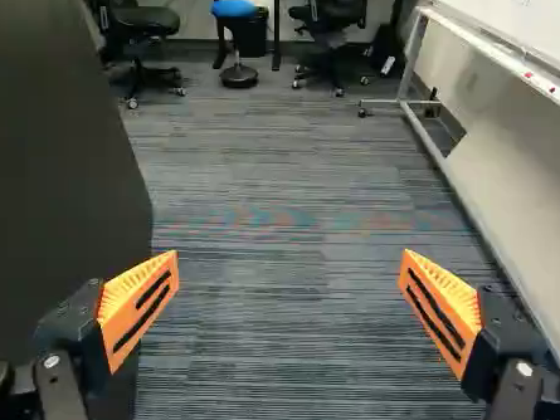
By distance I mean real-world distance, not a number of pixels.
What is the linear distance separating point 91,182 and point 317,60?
8.053 ft

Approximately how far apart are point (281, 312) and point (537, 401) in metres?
1.038

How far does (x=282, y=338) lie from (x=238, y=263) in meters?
0.339

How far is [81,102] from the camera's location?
737 millimetres

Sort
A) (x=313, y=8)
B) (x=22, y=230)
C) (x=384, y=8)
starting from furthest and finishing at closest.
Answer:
(x=384, y=8) → (x=313, y=8) → (x=22, y=230)

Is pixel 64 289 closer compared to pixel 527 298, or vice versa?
pixel 64 289

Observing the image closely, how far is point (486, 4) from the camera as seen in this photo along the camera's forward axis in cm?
112.5

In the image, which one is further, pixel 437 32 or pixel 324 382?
pixel 437 32

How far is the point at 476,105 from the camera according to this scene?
1639 mm

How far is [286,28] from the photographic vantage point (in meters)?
2.959

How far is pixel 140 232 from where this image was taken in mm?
1135

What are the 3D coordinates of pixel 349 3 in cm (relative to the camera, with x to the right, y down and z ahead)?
(48.9, -146.2, 200.5)

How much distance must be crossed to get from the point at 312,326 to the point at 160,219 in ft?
2.662

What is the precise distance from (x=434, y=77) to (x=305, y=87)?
97.4 cm

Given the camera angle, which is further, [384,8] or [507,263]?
[384,8]

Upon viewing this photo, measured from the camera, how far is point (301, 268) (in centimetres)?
120.9

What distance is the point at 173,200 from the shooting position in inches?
57.43

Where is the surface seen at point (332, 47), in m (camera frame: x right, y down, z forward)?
(0.413, -1.275, 2.247)

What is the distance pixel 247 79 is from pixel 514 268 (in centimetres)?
211.6

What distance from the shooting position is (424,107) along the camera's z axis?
2.053 m

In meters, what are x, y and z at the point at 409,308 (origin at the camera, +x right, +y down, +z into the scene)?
(0.466, 0.351, 1.096)

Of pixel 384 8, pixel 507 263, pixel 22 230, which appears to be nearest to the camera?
pixel 22 230

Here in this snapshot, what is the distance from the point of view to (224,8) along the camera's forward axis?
2000mm
